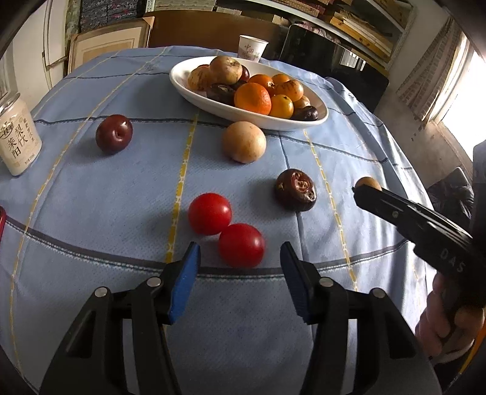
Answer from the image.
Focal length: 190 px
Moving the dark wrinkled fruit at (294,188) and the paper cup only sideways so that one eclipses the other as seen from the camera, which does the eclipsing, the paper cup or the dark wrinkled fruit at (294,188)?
the dark wrinkled fruit
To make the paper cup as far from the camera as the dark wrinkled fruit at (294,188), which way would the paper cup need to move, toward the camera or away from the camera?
toward the camera
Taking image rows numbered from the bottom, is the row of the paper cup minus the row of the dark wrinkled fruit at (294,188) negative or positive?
positive
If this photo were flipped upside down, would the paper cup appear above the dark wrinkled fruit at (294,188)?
no
